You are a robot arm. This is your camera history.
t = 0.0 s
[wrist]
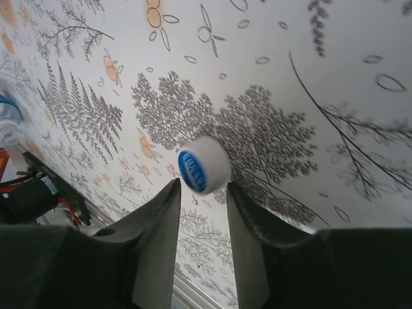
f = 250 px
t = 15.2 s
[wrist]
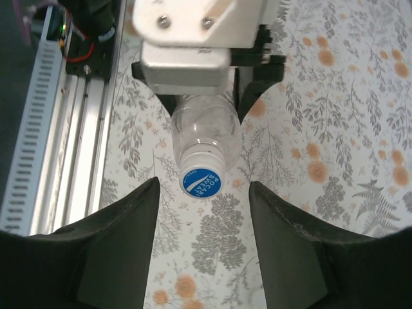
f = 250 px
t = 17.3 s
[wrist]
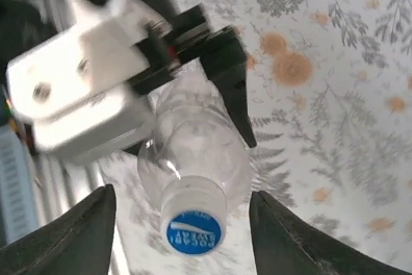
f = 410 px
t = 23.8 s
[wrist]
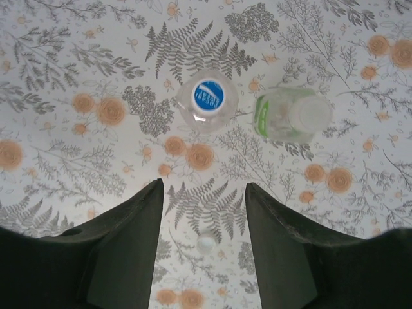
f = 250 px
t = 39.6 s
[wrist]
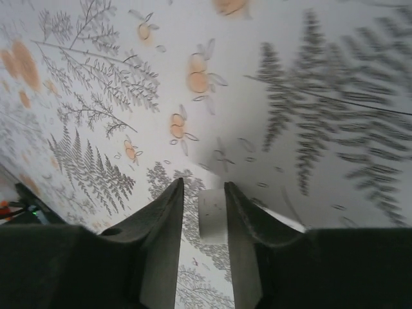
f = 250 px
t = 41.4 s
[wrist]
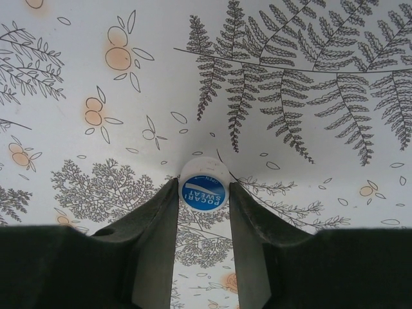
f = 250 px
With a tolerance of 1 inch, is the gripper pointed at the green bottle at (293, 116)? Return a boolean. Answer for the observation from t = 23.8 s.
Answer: false
